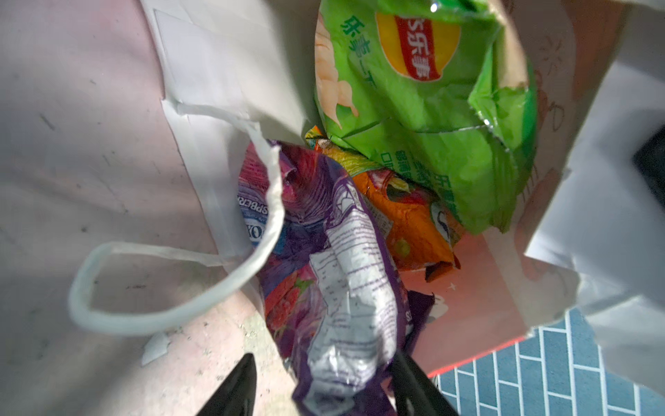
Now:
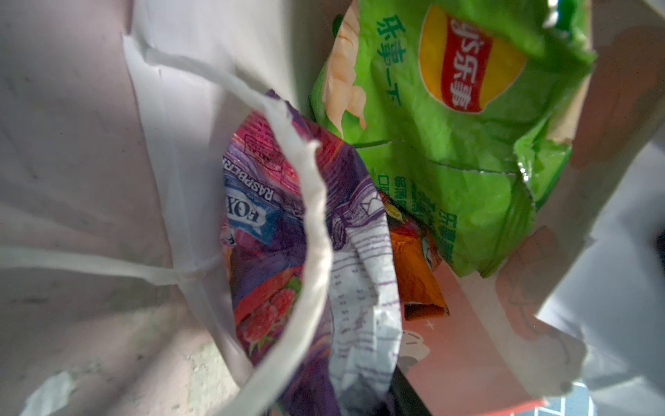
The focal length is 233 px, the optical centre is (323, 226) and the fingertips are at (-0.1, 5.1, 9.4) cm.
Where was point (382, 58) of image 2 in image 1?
[354, 52]
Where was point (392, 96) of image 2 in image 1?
[369, 82]
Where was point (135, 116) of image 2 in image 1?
[177, 155]
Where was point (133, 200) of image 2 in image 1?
[185, 216]
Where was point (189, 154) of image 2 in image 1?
[218, 173]
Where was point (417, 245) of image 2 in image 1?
[423, 210]
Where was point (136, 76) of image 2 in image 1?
[174, 125]
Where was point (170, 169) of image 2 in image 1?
[206, 185]
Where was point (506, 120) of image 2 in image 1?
[461, 80]
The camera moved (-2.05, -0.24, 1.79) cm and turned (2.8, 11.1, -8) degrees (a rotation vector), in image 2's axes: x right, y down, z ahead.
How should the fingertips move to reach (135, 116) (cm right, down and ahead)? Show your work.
Same point in image 1: (177, 155)
Lens distortion: small
Without the rotation = (177, 155) rotated by (-2.8, -11.1, 8) degrees = (121, 132)
Shift in y = 132 − 116 = 16 px
Pixels from centre = 132 − 226 = -94 px
Depth = (focal length × move down − pixels from centre × move ahead) / shift = (233 × (-0.24) − (-94) × 1.79) / 16 = (-55.92 − (-168.26)) / 16 = 112.34 / 16 = 7.0 cm
Right of the camera ≈ -5.7 cm
Down from the camera ≈ -3.1 cm
Offset = (right, down, depth) − fingertips = (-5.7, -3.1, 7.0) − (-0.1, 5.1, 9.4) = (-5.6, -8.2, -2.4) cm
If I closed now, would that point be between the fingertips? no
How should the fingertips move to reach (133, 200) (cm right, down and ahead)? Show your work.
Same point in image 1: (185, 216)
Lens distortion: small
Without the rotation = (185, 216) rotated by (-2.8, -11.1, 8) degrees = (118, 201)
Shift in x = 118 − 133 = -15 px
Pixels from centre = 118 − 323 = -205 px
Depth = (focal length × move right − pixels from centre × move ahead) / shift = (233 × (-2.05) − (-205) × 1.79) / (-15) = (-477.65 − (-366.95)) / (-15) = -110.7 / (-15) = 7.4 cm
Right of the camera = (x − centre x) × depth / focal length = (133 − 323) × 7.4 / 233 = -6.0 cm
Down from the camera = (y − centre y) × depth / focal length = (200 − 226) × 7.4 / 233 = -0.8 cm
Offset = (right, down, depth) − fingertips = (-6.0, -0.8, 7.4) − (-0.1, 5.1, 9.4) = (-5.9, -5.9, -2.0) cm
If I closed now, would that point be between the fingertips? no
